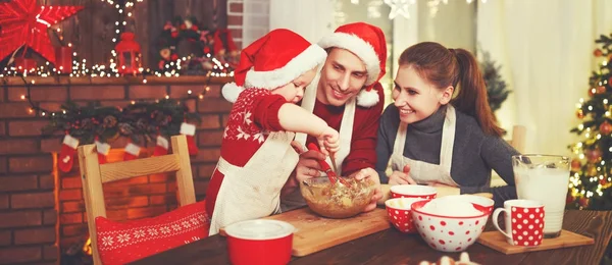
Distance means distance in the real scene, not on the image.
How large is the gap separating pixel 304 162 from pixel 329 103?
0.87 feet

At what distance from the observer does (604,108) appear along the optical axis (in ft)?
11.6

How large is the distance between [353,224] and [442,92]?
66 cm

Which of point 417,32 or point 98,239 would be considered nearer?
point 98,239

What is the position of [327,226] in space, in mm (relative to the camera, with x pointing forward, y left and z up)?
(1459, -51, -218)

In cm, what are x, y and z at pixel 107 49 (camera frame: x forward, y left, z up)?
(342, 107, 45)

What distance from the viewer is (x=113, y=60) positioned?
11.1ft

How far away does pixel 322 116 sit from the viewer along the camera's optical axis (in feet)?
6.87

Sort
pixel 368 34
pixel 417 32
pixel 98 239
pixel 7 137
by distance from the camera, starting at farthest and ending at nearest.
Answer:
pixel 417 32
pixel 7 137
pixel 368 34
pixel 98 239

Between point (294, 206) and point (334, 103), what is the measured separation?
15.0 inches

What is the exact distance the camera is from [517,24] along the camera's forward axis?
4004mm

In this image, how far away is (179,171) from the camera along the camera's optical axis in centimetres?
195

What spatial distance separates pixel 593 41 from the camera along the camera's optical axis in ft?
12.6

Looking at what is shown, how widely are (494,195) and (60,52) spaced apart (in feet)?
7.59

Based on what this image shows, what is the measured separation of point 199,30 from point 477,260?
2525 millimetres

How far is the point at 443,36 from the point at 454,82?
82.6 inches

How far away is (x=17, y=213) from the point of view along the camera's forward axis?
3.17 m

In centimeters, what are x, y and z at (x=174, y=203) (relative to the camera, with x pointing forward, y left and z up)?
(358, 74, -40)

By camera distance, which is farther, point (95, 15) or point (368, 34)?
point (95, 15)

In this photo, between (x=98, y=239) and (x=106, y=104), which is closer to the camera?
(x=98, y=239)

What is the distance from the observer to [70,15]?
10.6 ft

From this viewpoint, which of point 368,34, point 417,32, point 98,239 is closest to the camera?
point 98,239

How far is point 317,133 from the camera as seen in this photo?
1.46 metres
